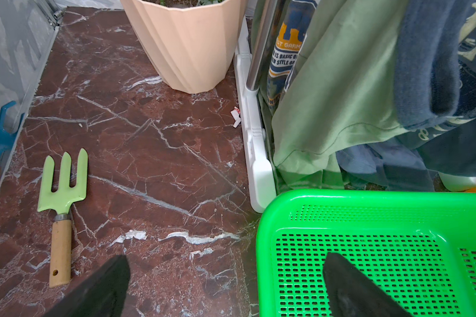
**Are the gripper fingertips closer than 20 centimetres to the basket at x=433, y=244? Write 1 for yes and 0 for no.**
0

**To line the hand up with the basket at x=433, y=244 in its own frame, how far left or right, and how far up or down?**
right by 34.6 centimetres, down by 19.5 centimetres

